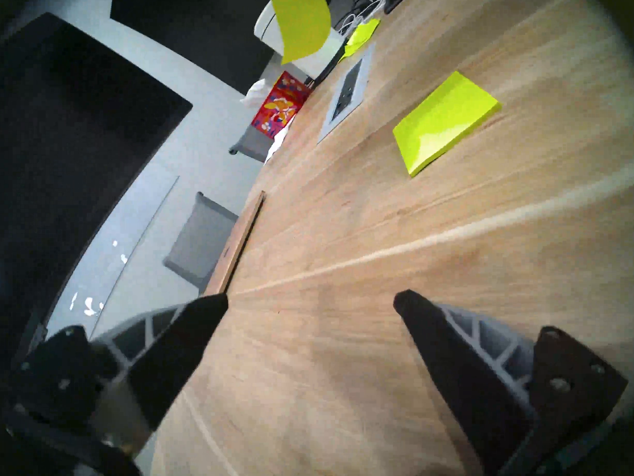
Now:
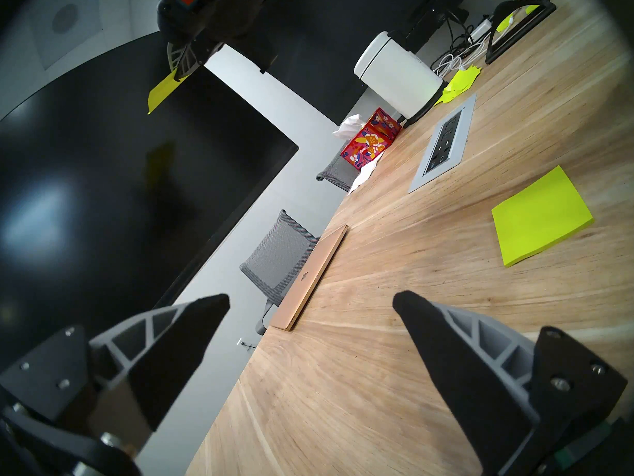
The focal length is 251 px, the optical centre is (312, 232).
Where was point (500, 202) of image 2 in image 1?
[400, 120]
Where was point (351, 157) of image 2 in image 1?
[262, 126]
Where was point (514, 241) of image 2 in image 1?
[417, 151]
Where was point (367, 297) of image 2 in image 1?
[285, 251]
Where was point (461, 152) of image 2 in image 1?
[363, 92]
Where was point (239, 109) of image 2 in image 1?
[121, 69]
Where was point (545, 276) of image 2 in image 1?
[455, 173]
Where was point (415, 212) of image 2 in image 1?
[323, 158]
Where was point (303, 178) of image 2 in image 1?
[217, 156]
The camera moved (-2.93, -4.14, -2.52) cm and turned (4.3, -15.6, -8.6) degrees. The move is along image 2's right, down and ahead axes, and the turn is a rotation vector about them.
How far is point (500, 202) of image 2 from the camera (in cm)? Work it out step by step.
In image 1: (400, 120)
Lens distortion: too large to triangulate
Depth by eye ≈ 23.7 cm
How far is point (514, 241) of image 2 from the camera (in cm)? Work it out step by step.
In image 1: (417, 151)
Lens distortion: too large to triangulate
Depth by eye ≈ 19.1 cm
